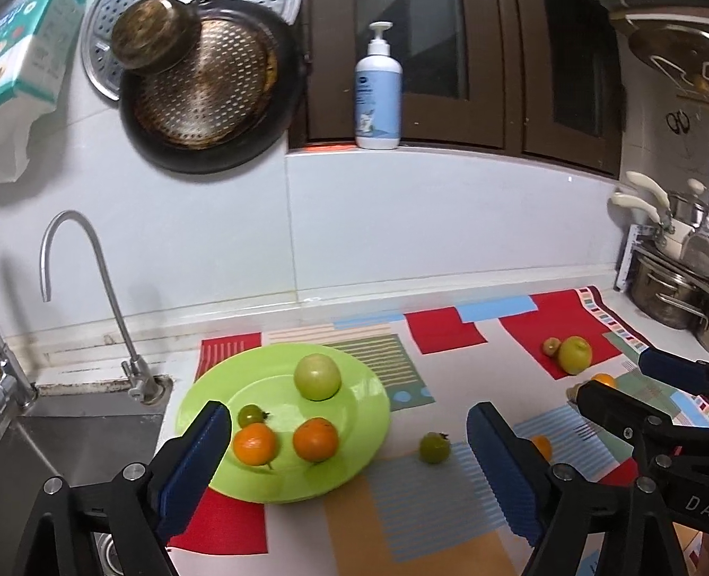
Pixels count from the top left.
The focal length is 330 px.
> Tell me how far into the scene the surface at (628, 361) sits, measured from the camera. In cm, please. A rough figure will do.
37 cm.
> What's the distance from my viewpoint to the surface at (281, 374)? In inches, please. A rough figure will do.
15 in.
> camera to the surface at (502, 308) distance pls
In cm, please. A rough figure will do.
50 cm.
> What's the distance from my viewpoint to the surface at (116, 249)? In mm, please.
362 mm.
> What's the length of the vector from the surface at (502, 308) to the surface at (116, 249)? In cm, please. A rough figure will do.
60 cm.
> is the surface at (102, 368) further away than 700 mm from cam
No.
